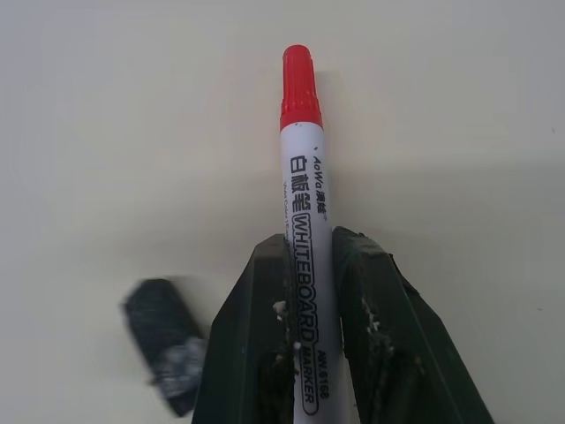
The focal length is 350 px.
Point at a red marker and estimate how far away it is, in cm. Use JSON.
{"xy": [320, 397], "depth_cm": 8.1}
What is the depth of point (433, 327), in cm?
6.4
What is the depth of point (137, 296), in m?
0.11
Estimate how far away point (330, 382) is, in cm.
8.1
